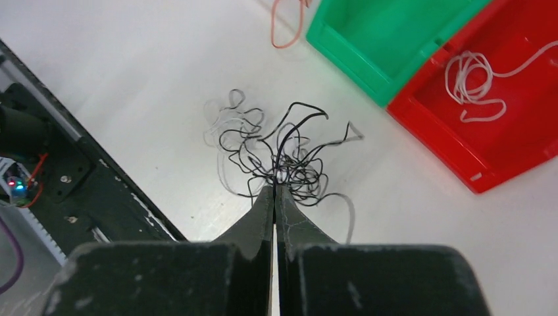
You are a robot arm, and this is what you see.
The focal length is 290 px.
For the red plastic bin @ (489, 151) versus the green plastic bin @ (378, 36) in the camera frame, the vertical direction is down.
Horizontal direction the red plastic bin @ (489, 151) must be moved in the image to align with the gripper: left.
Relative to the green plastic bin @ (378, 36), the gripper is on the left.
